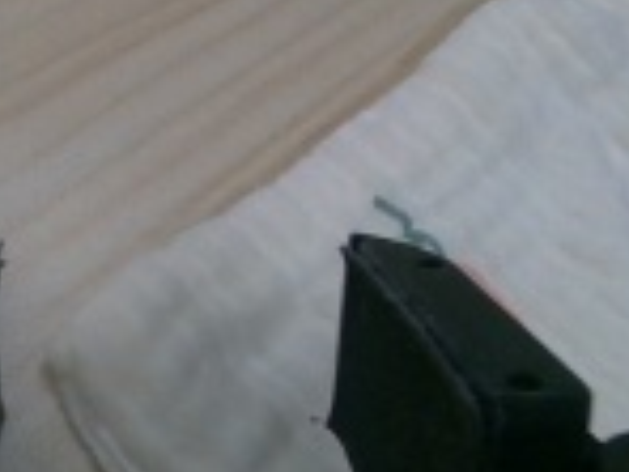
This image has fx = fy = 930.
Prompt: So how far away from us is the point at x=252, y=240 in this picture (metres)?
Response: I'd say 0.132 metres.

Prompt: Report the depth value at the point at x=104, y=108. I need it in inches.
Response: 5.2 inches, roughly.

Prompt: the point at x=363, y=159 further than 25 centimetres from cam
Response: no

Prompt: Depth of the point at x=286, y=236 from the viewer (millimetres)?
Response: Depth: 135 millimetres.

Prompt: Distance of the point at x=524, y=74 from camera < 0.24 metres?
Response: yes

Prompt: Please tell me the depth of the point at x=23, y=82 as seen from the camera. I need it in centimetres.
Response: The point at x=23, y=82 sits about 12.9 centimetres away.

